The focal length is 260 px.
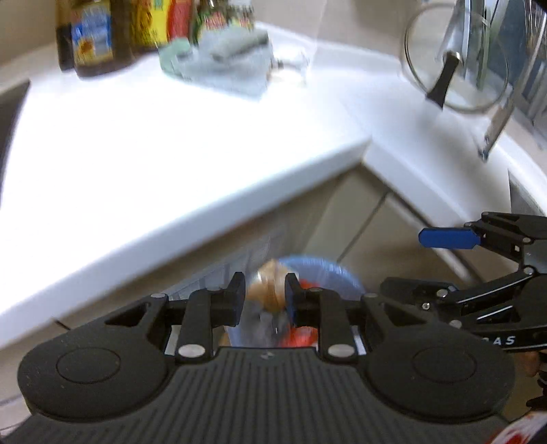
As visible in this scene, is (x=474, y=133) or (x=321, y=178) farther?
(x=474, y=133)

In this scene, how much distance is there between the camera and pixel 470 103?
0.521 meters

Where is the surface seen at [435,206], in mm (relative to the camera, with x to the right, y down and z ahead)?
(184, -10, 240)

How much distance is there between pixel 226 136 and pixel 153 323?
0.178 metres

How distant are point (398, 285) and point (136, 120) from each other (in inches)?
10.65

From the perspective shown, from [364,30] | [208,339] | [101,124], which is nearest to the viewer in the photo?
[208,339]

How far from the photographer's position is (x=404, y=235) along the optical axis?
30.9 centimetres

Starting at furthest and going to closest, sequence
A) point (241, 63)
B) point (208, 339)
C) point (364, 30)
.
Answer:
point (364, 30), point (241, 63), point (208, 339)

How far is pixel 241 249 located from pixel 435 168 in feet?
0.855

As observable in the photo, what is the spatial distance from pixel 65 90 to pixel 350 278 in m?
0.551

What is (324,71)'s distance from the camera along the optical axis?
426 millimetres

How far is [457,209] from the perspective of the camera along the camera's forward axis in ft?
0.725

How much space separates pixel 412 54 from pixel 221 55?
0.680m

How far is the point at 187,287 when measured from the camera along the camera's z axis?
0.890 ft

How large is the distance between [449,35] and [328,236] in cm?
73.4

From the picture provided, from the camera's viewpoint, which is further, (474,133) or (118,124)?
(474,133)

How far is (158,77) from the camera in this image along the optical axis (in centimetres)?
29.3

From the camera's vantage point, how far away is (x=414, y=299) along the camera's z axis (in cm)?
14.4

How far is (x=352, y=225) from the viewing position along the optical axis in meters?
0.379

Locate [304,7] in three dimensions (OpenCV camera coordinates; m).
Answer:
(0.067, -0.392, 0.357)

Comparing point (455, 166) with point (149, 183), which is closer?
point (149, 183)

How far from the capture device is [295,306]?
10.2 centimetres

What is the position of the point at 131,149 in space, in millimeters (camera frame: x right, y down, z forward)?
(-113, -55, 185)
